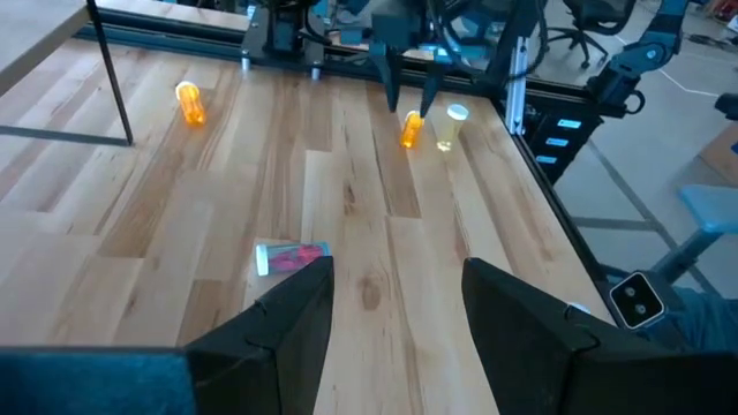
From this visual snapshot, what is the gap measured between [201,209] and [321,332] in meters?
0.329

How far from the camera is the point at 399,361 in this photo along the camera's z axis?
0.308 meters

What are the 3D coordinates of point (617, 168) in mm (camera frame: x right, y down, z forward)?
(1522, -258, 2291)

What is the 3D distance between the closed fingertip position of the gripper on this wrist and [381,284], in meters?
0.251

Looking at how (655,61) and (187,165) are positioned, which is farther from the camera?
(655,61)

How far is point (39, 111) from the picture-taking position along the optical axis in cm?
42.0

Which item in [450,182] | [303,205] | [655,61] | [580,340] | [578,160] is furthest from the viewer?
[578,160]

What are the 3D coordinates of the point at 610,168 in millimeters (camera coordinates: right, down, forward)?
(1466, -256, 2272)

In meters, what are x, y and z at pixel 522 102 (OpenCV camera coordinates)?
(0.246, -0.177, 0.604)

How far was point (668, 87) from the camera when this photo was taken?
3.466m

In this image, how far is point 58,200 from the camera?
346 mm

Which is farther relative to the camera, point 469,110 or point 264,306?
point 469,110

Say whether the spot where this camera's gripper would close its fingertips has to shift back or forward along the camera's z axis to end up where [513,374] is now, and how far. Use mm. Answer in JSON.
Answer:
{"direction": "back", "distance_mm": 31}

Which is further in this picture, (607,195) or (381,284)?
(607,195)

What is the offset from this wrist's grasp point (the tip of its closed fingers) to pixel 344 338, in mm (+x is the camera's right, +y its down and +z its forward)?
(-33, 87, 202)

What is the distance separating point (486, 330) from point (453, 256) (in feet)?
1.024

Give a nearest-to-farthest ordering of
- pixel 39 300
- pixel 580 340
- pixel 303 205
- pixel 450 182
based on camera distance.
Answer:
1. pixel 580 340
2. pixel 39 300
3. pixel 303 205
4. pixel 450 182

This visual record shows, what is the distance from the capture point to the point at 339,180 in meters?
0.443

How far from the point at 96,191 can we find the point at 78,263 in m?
0.085

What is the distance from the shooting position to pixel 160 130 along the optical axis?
1.441 feet

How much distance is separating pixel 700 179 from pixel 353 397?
3049mm

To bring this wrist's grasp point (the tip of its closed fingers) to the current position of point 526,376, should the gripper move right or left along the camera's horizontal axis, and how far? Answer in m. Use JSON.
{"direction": "right", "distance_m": 0.021}

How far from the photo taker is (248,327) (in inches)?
2.53

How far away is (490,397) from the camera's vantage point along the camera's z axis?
0.991ft

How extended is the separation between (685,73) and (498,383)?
5133 millimetres

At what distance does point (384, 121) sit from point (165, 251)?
344 mm

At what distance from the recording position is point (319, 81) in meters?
0.596
